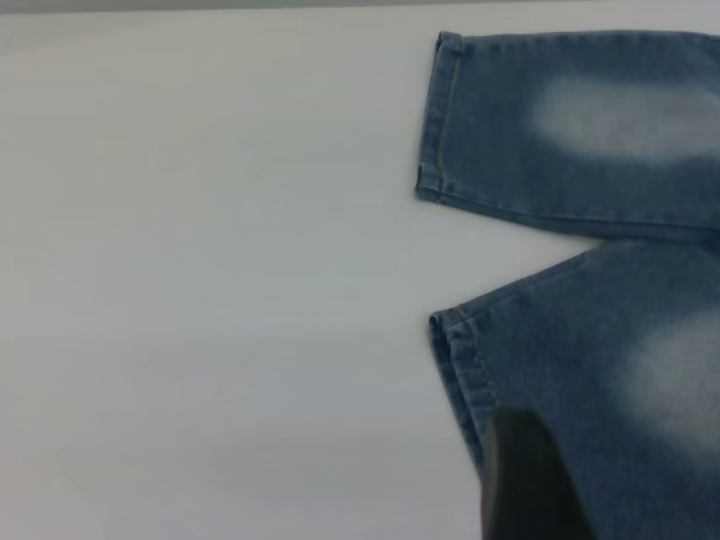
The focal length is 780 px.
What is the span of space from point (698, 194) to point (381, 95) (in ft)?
0.823

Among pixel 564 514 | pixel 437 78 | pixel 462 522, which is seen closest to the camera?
pixel 564 514

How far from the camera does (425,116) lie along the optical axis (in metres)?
0.621

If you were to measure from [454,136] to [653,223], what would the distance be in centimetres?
16.1

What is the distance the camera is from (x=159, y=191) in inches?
22.96

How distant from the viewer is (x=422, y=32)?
0.690 metres

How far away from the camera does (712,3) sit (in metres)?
0.706

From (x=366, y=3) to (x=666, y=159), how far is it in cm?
31.9

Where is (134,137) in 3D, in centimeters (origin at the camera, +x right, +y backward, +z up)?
(-17.6, -61.8, 10.3)

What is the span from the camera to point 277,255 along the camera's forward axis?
545mm

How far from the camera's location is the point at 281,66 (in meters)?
0.668

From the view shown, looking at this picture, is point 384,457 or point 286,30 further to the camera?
point 286,30

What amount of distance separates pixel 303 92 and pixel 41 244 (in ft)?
0.778

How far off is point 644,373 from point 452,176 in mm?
200

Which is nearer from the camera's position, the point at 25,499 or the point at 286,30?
the point at 25,499

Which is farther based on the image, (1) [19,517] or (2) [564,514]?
(1) [19,517]

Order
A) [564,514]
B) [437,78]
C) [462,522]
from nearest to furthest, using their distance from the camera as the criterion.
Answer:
1. [564,514]
2. [462,522]
3. [437,78]

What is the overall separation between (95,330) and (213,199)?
0.430 feet

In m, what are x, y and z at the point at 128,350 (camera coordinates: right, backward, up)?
(-0.147, -0.500, -0.052)

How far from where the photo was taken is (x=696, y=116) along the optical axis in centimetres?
60.4

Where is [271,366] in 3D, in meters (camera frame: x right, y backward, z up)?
(-0.056, -0.491, -0.061)

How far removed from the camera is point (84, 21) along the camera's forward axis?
2.320 ft

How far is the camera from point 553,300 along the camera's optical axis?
50.4 cm
